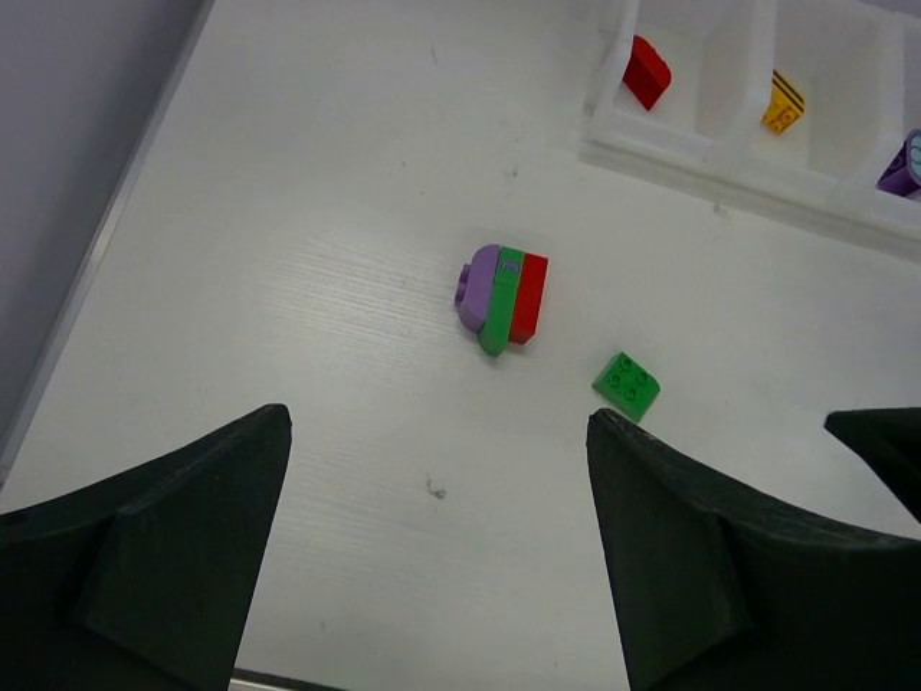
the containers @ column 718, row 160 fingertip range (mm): 434
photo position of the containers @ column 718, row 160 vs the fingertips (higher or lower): higher
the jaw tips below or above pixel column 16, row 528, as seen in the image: above
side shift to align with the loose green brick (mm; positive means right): 137
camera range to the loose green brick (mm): 431
